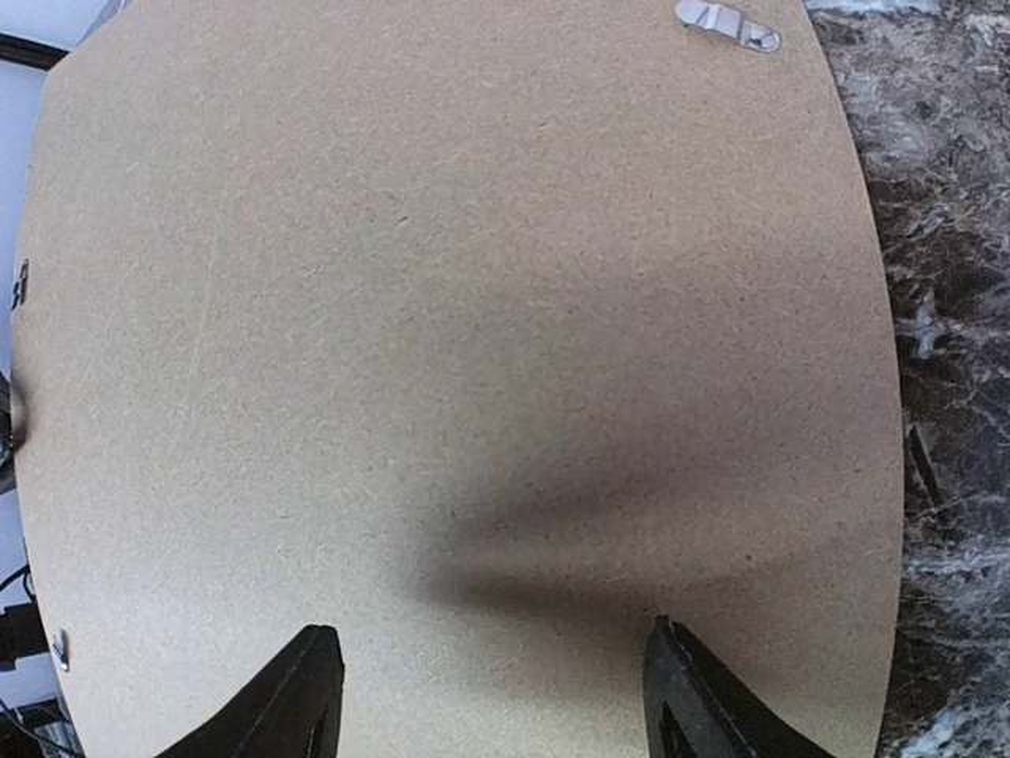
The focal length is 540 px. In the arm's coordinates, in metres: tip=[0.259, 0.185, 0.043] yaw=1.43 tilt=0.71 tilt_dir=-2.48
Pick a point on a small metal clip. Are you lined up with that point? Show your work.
Small metal clip: at (766, 38)
Going straight down, the gripper lands at: (526, 629)
Gap right in the image ≈ 0.054 m
Gap up in the image ≈ 0.128 m
Image right, in the arm's axes = (cos(yaw), sin(yaw)) = (cos(1.43), sin(1.43)) = (0.140, 0.990)
Image up, in the arm's axes = (-sin(yaw), cos(yaw)) = (-0.990, 0.140)
Move = gap right × image right + gap up × image up = 0.054 × (0.140, 0.990) + 0.128 × (-0.990, 0.140) = (-0.119, 0.071) m
Goal = tip + move = (0.259, 0.185) + (-0.119, 0.071) = (0.140, 0.256) m
Distance to move = √((-0.119)² + 0.071²) = 0.139 m
Lined up (within 0.02 m)? 0.139 ≥ 0.02, so no
